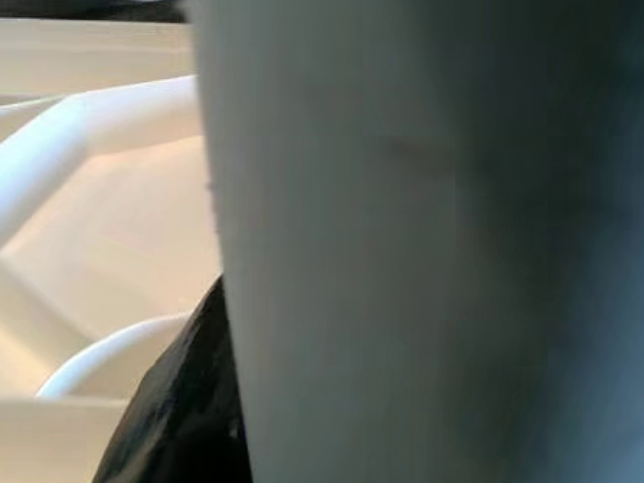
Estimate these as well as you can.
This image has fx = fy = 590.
**If you measured straight from pixel column 156, row 388 to pixel column 565, row 170 with a ruler, what would you get? No need to be exact.**
5 centimetres

**Find the real distance, not the image one, between pixel column 90, row 224 and pixel column 111, row 150. No need to be exact.**
6 centimetres

**Tell me how far into the scene pixel column 111, row 150 sits, measured from the camera. No need to be exact.**
28 centimetres

